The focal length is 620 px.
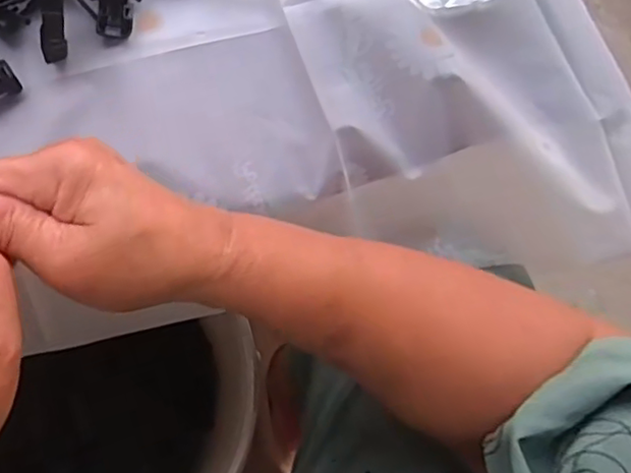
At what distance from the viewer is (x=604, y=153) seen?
1.237ft

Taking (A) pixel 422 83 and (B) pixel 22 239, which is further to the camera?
(A) pixel 422 83

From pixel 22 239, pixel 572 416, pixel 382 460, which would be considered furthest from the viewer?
pixel 382 460

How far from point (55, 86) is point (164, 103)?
6.4 cm

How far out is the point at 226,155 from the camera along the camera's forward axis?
0.339 m

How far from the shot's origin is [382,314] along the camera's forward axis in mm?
288

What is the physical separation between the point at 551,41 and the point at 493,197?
10.3cm

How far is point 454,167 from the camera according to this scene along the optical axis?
36.4 cm

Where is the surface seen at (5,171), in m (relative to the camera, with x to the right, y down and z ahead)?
(-0.124, -0.025, 0.229)

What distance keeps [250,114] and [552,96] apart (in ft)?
0.566

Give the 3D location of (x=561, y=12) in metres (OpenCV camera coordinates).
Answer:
(0.146, -0.138, 0.394)

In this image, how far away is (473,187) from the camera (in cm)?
36.9

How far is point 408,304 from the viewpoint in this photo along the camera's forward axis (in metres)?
0.293

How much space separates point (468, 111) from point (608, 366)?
14.6cm

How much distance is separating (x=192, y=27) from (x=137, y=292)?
178mm

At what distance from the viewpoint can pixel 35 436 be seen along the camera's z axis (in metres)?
0.499

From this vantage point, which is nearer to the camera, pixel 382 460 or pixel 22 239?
pixel 22 239

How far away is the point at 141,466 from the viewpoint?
560mm

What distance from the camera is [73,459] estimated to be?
1.692 feet

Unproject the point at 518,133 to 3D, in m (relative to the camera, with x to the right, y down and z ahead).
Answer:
(0.109, -0.060, 0.366)

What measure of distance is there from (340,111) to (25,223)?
0.186m

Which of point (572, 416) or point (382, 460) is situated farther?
point (382, 460)

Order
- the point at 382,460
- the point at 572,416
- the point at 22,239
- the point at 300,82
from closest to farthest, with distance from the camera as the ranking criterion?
the point at 22,239
the point at 572,416
the point at 300,82
the point at 382,460
